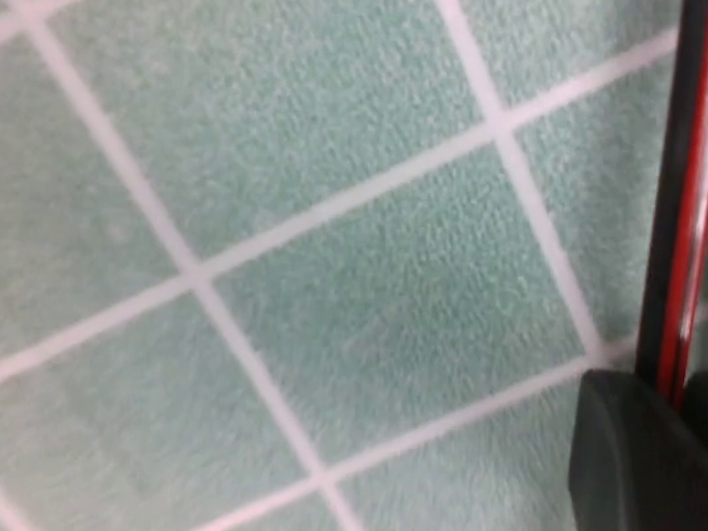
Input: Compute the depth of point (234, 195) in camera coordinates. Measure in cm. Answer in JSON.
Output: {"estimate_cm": 10.6}
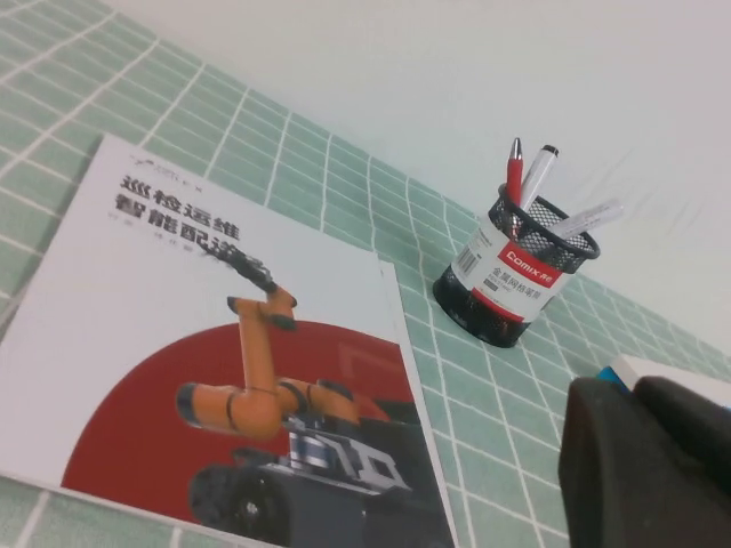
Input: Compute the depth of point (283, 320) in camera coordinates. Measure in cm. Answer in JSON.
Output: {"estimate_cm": 40.5}
